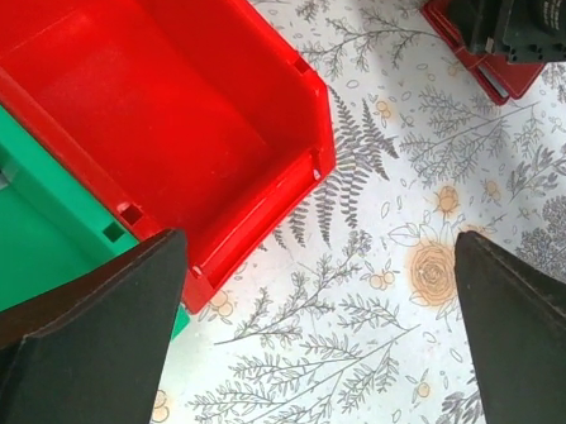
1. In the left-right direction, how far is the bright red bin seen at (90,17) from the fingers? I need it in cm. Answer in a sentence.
Lining my fingers up with the bright red bin takes a sideways move of 13.7 cm left.
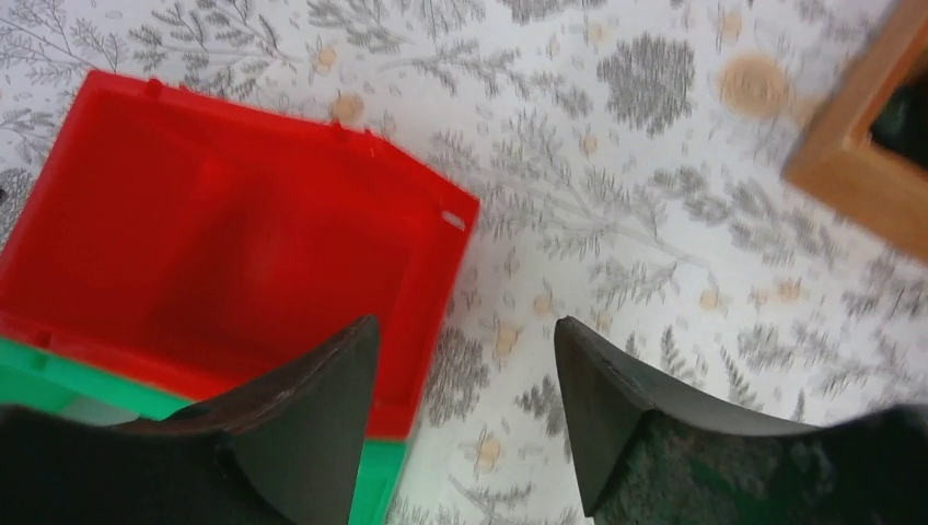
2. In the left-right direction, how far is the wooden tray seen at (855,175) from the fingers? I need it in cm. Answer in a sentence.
Lining my fingers up with the wooden tray takes a sideways move of 18.5 cm right.
